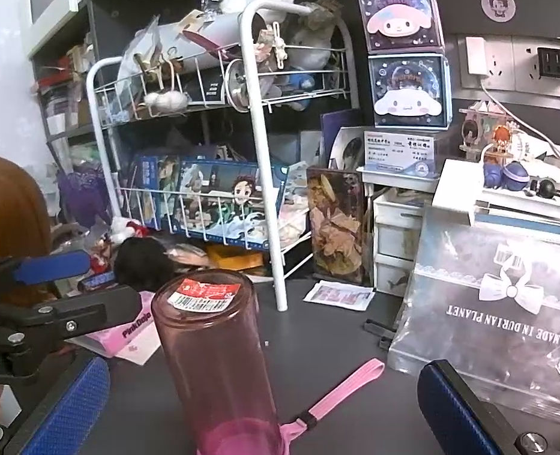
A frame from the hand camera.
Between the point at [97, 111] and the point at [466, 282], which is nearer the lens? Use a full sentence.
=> In the comparison between the point at [466, 282] and the point at [97, 111], the closer to the camera is the point at [466, 282].
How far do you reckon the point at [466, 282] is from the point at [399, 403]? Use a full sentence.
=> In the real scene, the point at [466, 282] and the point at [399, 403] are separated by 0.129 m, point to point.
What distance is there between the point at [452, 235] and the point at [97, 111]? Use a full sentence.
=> The point at [97, 111] lies at a distance from the point at [452, 235] of about 0.559 m.
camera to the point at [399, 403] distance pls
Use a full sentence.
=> The distance from the camera to the point at [399, 403] comes out to 0.280 m.
